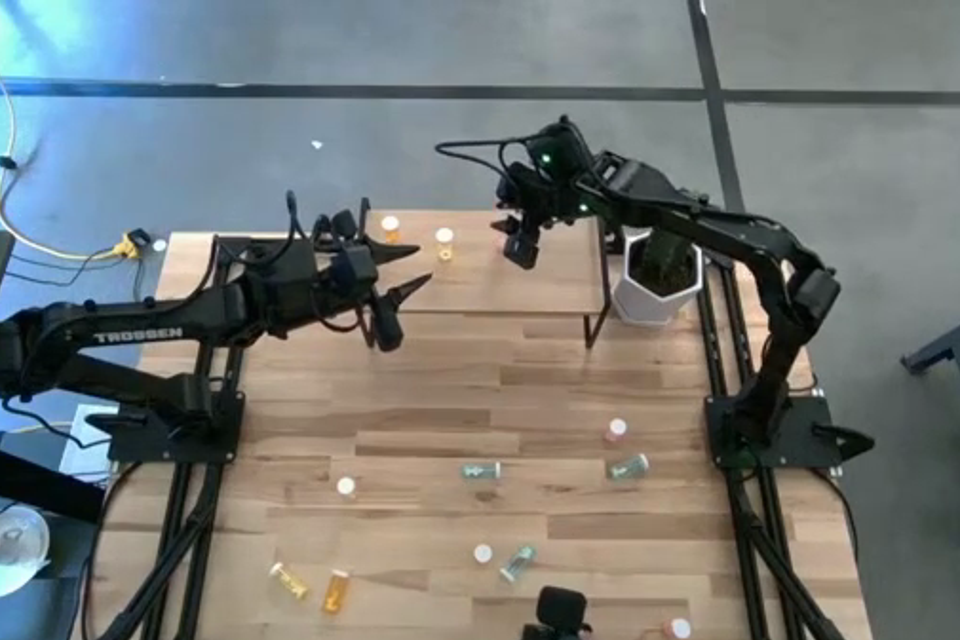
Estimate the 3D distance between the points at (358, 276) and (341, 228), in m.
0.105
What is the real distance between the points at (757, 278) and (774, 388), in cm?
22.3
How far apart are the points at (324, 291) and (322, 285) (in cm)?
0.8
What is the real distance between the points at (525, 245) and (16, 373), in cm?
64.8
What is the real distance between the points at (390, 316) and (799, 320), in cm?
48.4
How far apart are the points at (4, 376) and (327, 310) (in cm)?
36.4
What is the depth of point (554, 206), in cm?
84.7
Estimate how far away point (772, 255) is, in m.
0.678
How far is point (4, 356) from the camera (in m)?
0.676
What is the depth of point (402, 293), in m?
0.800
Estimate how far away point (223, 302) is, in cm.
73.2
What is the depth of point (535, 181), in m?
0.854
